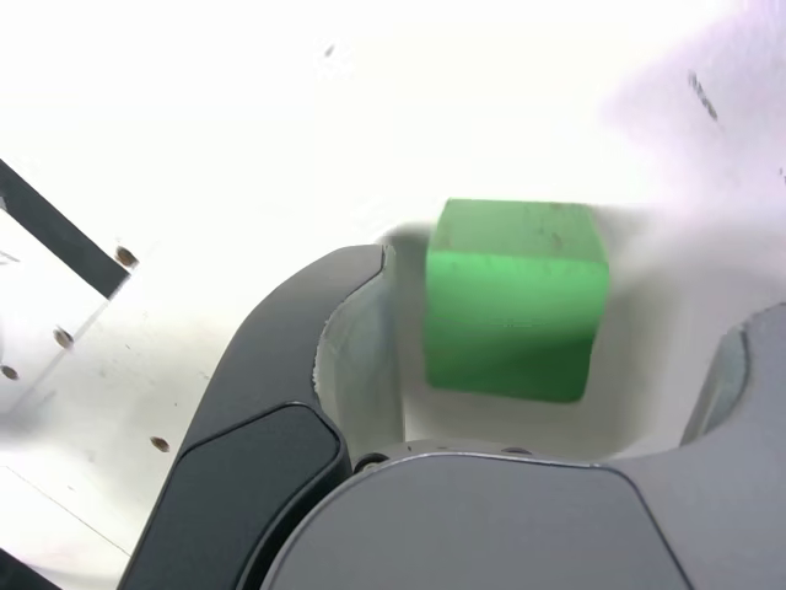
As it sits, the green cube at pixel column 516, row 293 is 4.6 centimeters tall.
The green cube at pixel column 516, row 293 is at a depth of 10.5 centimeters.
